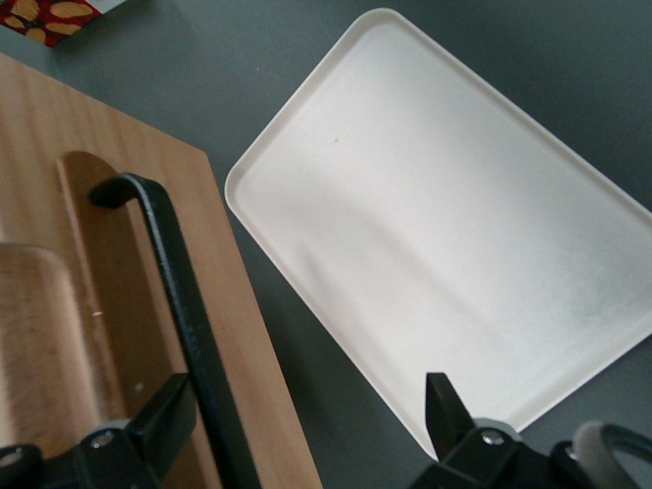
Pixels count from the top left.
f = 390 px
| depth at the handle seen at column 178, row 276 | 15.4 cm |
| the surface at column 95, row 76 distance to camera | 54.2 cm |
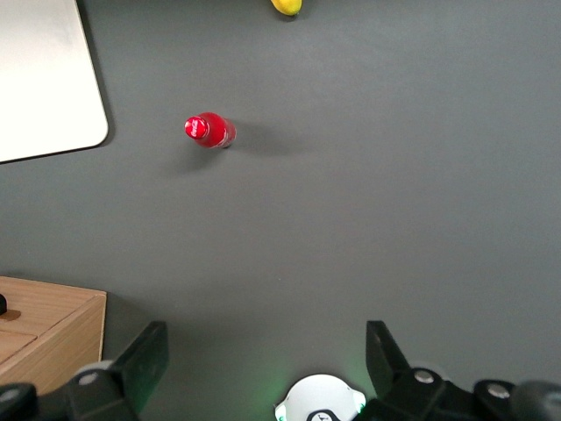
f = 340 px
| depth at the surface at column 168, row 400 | 69.9 cm |
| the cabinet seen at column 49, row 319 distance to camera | 53.9 cm |
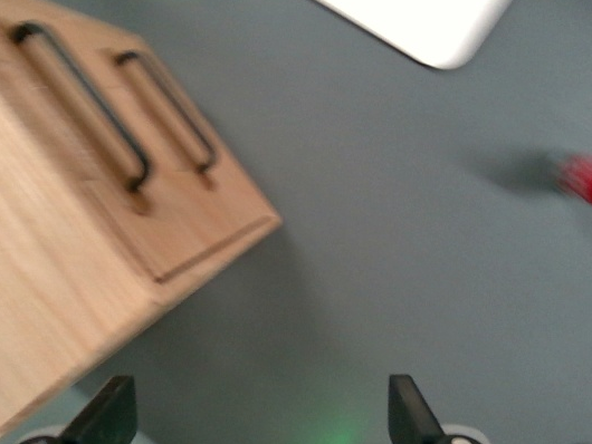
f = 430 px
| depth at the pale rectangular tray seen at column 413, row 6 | 52.7 cm |
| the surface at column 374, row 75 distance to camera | 55.6 cm |
